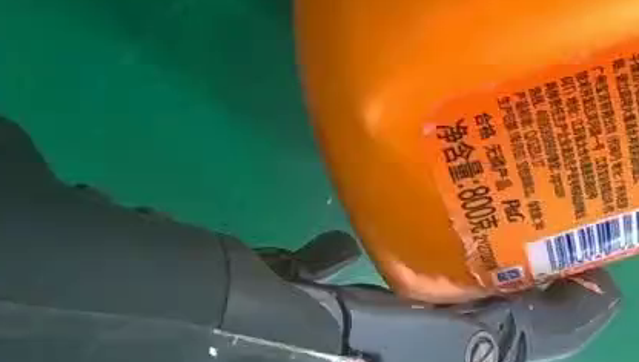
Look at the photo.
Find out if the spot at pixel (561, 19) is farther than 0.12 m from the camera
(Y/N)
N.

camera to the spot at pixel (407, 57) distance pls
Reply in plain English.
In this image, the depth of the spot at pixel (407, 57) is roughly 0.097 m.

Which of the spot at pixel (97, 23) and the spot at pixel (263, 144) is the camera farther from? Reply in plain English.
When the spot at pixel (97, 23) and the spot at pixel (263, 144) are compared by camera distance, the farther is the spot at pixel (263, 144).

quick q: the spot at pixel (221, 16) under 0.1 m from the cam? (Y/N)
N.

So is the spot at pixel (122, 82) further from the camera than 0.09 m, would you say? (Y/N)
Y.

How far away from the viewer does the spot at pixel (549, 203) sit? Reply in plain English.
Measured from the camera, the spot at pixel (549, 203) is 0.109 m away.

